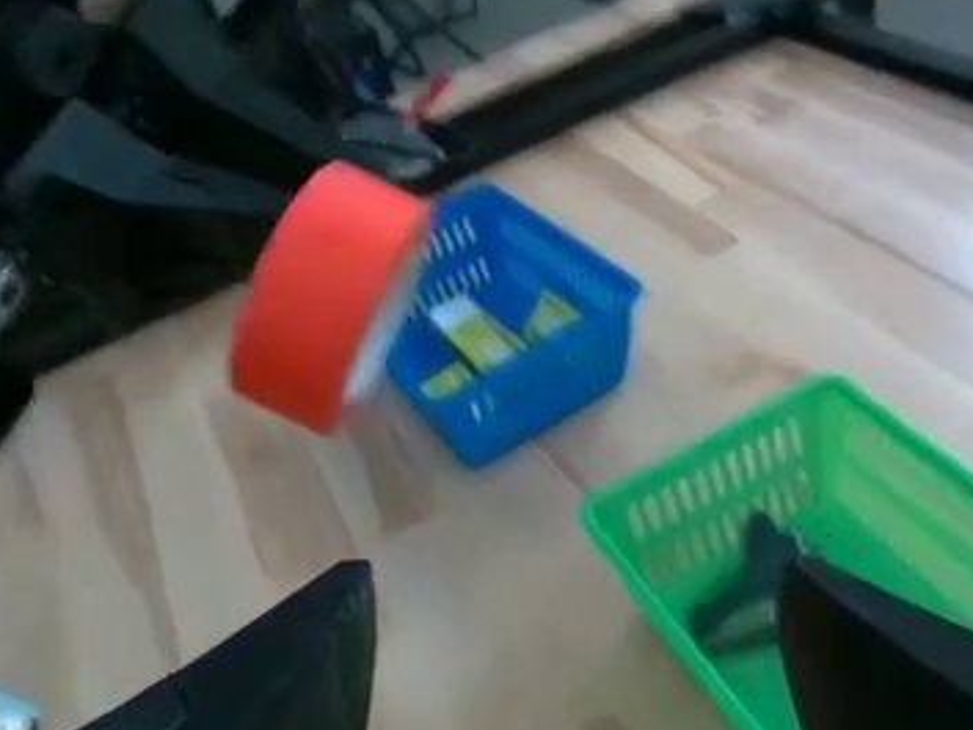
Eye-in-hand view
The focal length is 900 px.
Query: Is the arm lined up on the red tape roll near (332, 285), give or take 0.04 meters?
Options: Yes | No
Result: No
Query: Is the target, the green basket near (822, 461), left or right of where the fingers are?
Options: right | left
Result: right
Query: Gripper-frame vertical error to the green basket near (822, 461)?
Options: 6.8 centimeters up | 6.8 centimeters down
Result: 6.8 centimeters down
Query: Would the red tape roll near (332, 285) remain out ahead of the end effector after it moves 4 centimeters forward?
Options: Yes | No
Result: Yes
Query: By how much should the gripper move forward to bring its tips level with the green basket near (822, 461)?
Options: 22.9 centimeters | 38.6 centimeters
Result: 22.9 centimeters
